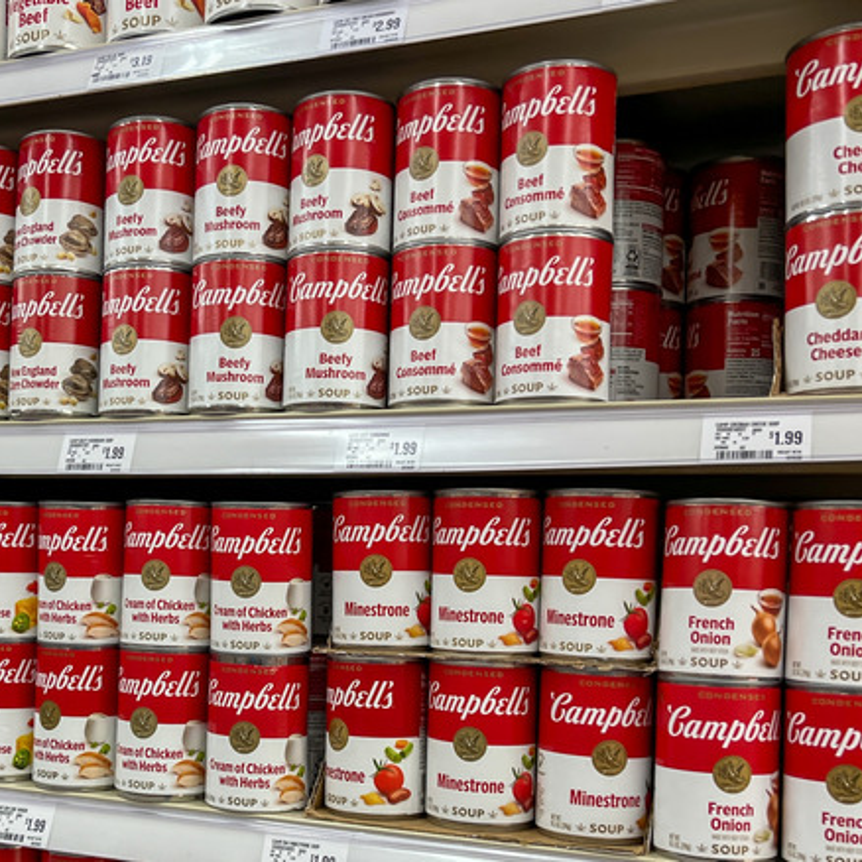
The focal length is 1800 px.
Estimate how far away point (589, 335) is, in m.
1.047
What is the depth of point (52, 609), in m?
1.181
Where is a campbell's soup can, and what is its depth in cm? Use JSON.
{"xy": [853, 119], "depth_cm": 98.4}
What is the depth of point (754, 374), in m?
1.114
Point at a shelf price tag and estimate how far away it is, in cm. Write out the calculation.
Location: (756, 437)
Endpoints: (701, 439), (811, 437)
Span in pixels = sqrt((811 - 701)^2 + (439 - 437)^2) = 110 px
Actual span: about 6.0 cm
Depth = focal length * actual span / span in pixels = 1800 * 6.0 / 110 = 98.2 cm
